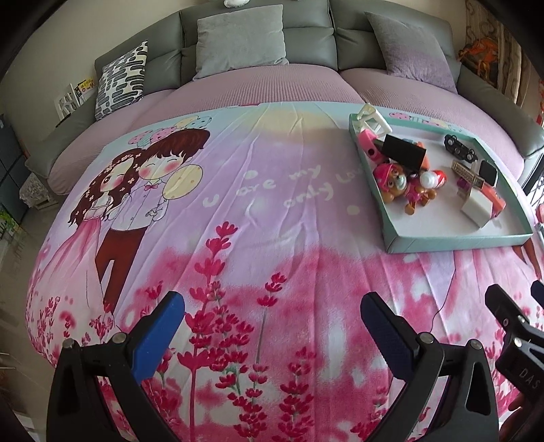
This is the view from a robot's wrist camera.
From the viewpoint of this photo, the surface at <236, 126> is 33.4 centimetres away.
Between the surface at <363, 163> and the surface at <236, 126>, the distance is 22.8 centimetres.
Of the surface at <307, 172> and the surface at <237, 61>, the one in front from the camera's view is the surface at <307, 172>.
Measured from the camera, the surface at <363, 163> sits behind the surface at <394, 219> by 4.0 centimetres.
The range from the camera to the surface at <256, 288> is 17.4 centimetres.
